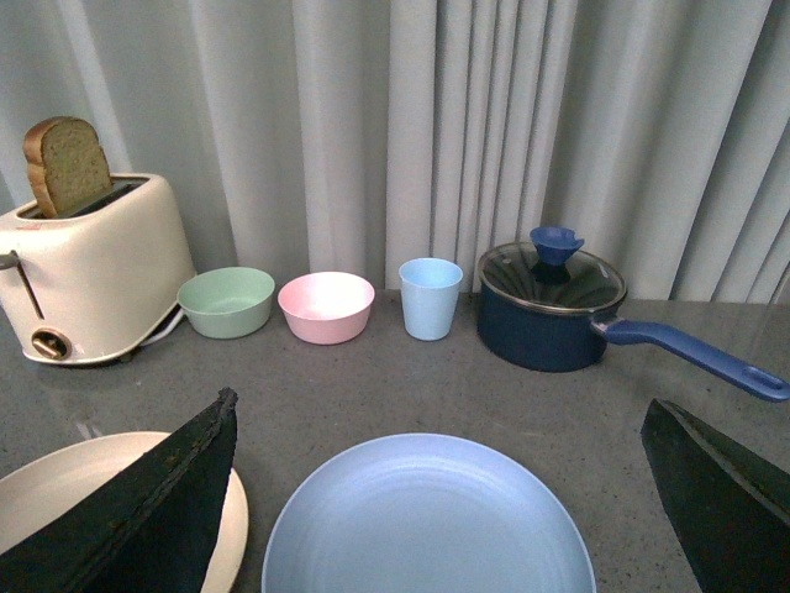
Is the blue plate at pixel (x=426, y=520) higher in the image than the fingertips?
no
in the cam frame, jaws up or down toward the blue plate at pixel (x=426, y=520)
down
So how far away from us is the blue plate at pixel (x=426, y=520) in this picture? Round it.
38 centimetres
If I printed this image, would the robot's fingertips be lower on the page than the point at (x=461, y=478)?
no
